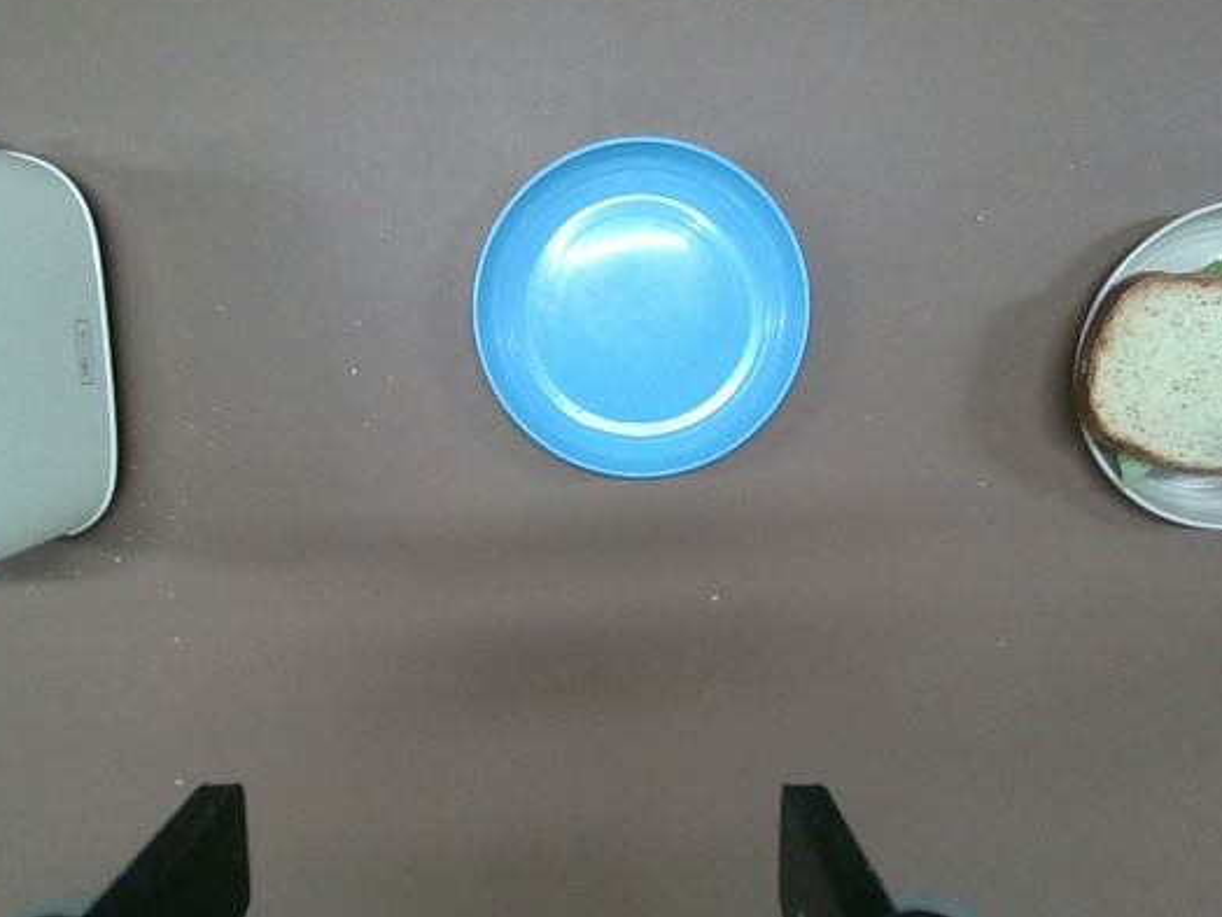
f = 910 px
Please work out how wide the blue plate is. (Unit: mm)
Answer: around 199 millimeters
